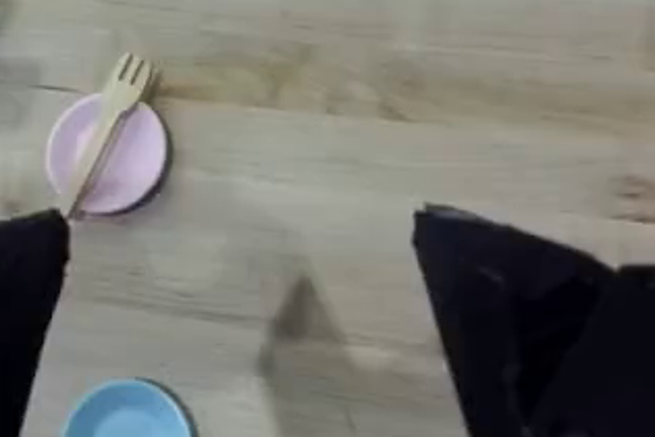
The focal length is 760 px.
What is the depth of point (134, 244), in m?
0.478
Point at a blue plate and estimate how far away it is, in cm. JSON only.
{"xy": [127, 421], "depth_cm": 44.7}
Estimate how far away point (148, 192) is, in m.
0.474
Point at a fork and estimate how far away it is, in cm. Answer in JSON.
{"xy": [132, 78], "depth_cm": 49.4}
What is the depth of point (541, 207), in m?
0.441
